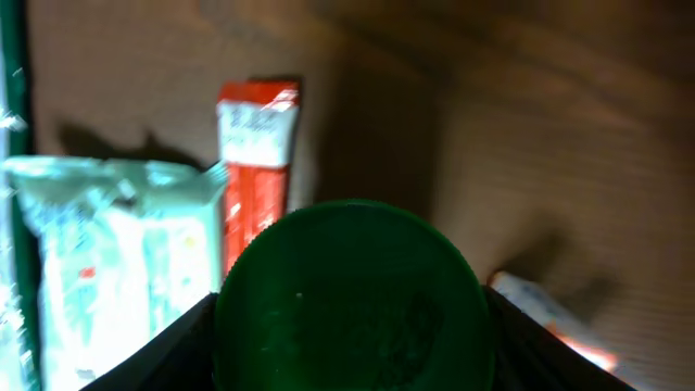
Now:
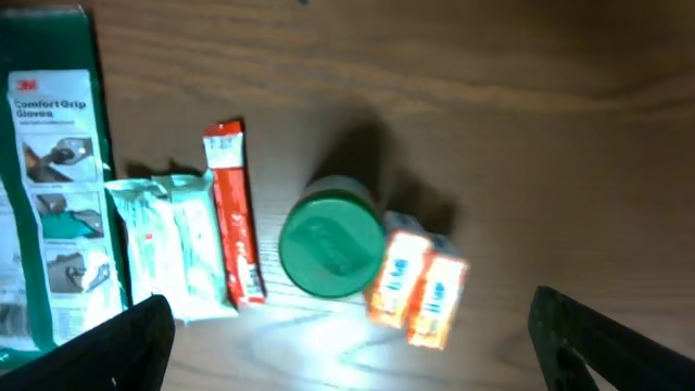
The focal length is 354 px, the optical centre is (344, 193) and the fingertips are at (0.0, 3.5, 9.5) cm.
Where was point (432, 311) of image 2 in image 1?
out of view
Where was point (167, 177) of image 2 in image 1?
[139, 165]
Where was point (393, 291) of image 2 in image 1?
out of view
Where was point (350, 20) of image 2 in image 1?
out of view
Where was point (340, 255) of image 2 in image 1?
out of view
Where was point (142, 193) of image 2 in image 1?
[85, 192]
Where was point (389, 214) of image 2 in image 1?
[501, 279]
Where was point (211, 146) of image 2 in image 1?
[232, 120]
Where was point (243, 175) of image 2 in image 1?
[284, 182]
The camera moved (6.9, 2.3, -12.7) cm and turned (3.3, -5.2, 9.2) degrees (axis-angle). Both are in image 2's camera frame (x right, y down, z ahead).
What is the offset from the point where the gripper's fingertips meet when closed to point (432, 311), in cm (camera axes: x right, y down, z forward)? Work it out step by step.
Same point in image 1: out of view, so can't triangulate
Depth by eye ≈ 25.5 cm
Right of the camera = (x − centre x) × depth ÷ focal length = (432 − 344) × 25.5 ÷ 354 = 6.3 cm
Down from the camera = (y − centre y) × depth ÷ focal length = (311 − 193) × 25.5 ÷ 354 = 8.5 cm
Offset = (right, down, depth) − fingertips = (6.3, 8.5, 25.5) − (0.0, 3.5, 9.5) = (6.3, 5.0, 16.0) cm
Between the fingers? no
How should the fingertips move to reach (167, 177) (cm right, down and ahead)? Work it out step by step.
Same point in image 1: (139, 165)
Lens distortion: small
With the camera's turn undone = (139, 165) rotated by (-3.3, 5.2, -9.2) degrees = (180, 215)
Disparity in y = 215 − 177 = 38 px
Pixels from centre = 215 − 193 = 22 px
Depth = (focal length × move down − pixels from centre × move ahead) ÷ disparity = (354 × 2.3 − 22 × (-12.7)) ÷ 38 = (814.2 − (-279.4)) ÷ 38 = 1093.6 ÷ 38 = 28.8 cm
Right of the camera = (x − centre x) × depth ÷ focal length = (167 − 344) × 28.8 ÷ 354 = -14.4 cm
Down from the camera = (y − centre y) × depth ÷ focal length = (177 − 193) × 28.8 ÷ 354 = -1.3 cm
Offset = (right, down, depth) − fingertips = (-14.4, -1.3, 28.8) − (0.0, 3.5, 9.5) = (-14.4, -4.8, 19.3) cm
Between the fingers? no
